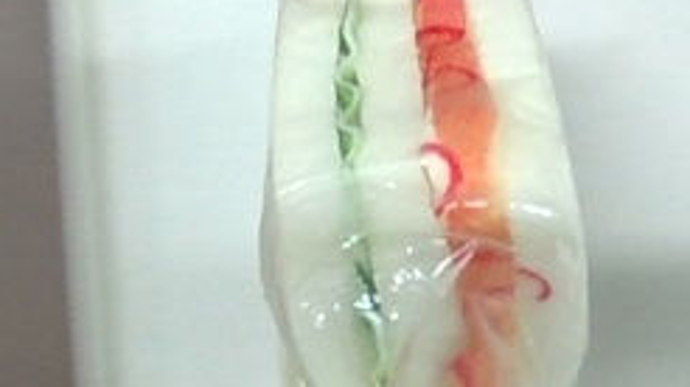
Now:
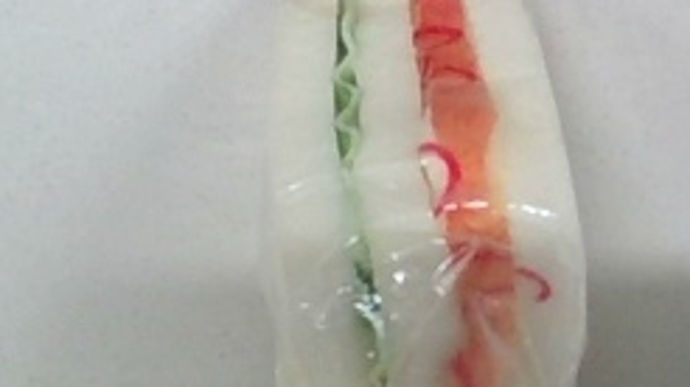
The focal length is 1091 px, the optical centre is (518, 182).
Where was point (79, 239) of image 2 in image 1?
hidden
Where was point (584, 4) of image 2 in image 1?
out of view
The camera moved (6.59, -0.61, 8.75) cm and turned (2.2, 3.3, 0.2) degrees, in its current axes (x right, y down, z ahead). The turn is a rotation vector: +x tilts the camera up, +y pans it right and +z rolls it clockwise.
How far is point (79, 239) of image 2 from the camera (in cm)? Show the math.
Same point in image 1: hidden, so can't triangulate
Depth ≈ 23.0 cm
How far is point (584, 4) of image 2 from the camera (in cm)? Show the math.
Same point in image 1: out of view, so can't triangulate
Depth ≈ 23.7 cm
